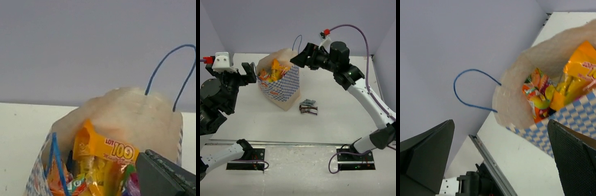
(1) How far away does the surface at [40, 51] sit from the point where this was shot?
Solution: About 71 centimeters.
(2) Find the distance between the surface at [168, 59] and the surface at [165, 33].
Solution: Looks like 8 centimeters.
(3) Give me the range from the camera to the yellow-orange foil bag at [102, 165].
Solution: Roughly 52 centimeters.
